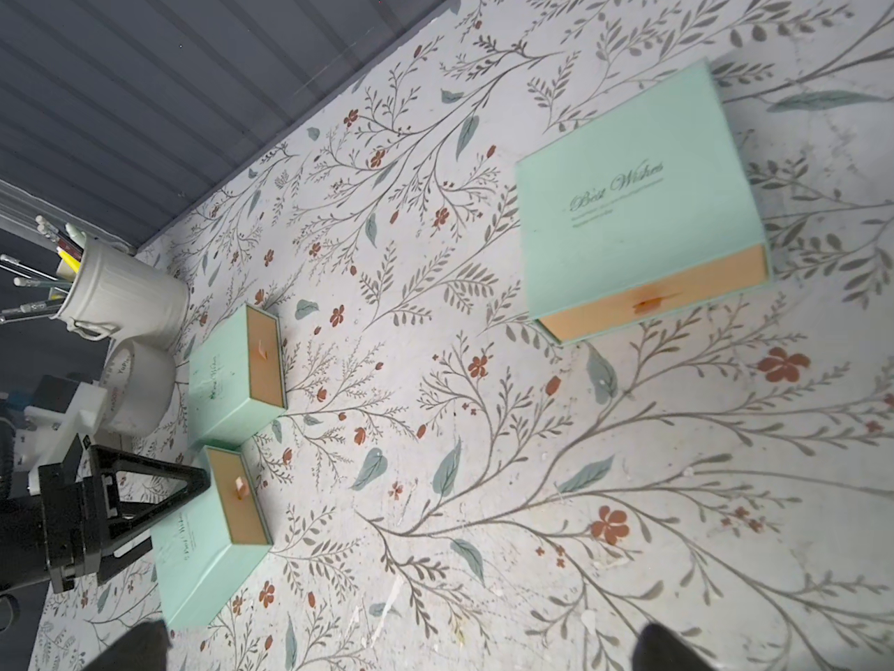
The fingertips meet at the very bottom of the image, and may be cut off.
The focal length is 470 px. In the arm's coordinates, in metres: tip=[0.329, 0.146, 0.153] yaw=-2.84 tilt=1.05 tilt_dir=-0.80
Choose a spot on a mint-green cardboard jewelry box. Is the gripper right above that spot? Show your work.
Mint-green cardboard jewelry box: at (235, 395)
Spot straight below the gripper: (616, 633)
Error right in the image ≈ -0.248 m
Error up in the image ≈ 0.149 m
Image right, in the arm's axes = (cos(yaw), sin(yaw)) = (cos(-2.84), sin(-2.84)) = (-0.955, -0.297)
Image up, in the arm's axes = (-sin(yaw), cos(yaw)) = (0.297, -0.955)
Move = error right × image right + error up × image up = -0.248 × (-0.955, -0.297) + 0.149 × (0.297, -0.955) = (0.281, -0.069) m
New position = tip + move = (0.329, 0.146) + (0.281, -0.069) = (0.610, 0.077) m
Distance to move = √(0.281² + (-0.069)²) = 0.289 m
Lined up (within 0.02 m)? 0.289 ≥ 0.02, so no
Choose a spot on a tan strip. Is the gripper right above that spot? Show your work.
Tan strip: at (733, 273)
Spot straight below the gripper: (616, 633)
Error right in the image ≈ 0.073 m
Error up in the image ≈ 0.122 m
Image right, in the arm's axes = (cos(yaw), sin(yaw)) = (cos(-2.84), sin(-2.84)) = (-0.955, -0.297)
Image up, in the arm's axes = (-sin(yaw), cos(yaw)) = (0.297, -0.955)
Move = error right × image right + error up × image up = 0.073 × (-0.955, -0.297) + 0.122 × (0.297, -0.955) = (-0.033, -0.138) m
New position = tip + move = (0.329, 0.146) + (-0.033, -0.138) = (0.296, 0.008) m
Distance to move = √((-0.033)² + (-0.138)²) = 0.142 m
Lined up (within 0.02 m)? 0.142 ≥ 0.02, so no
